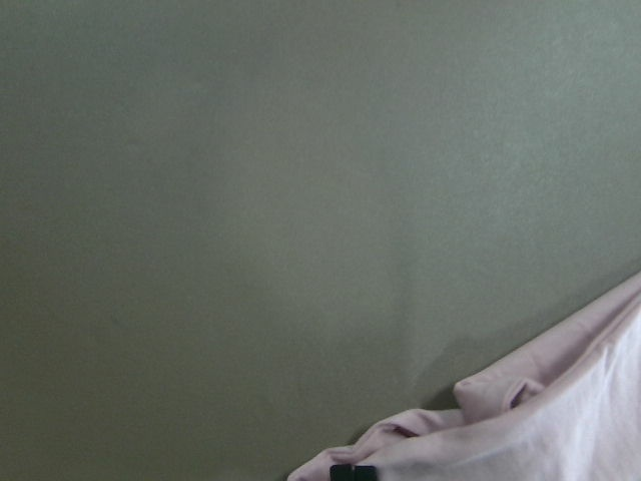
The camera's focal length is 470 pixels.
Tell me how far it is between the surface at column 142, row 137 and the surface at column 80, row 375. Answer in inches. 3.6
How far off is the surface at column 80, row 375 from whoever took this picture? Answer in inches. 6.5
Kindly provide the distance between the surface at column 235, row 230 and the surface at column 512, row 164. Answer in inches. 4.6
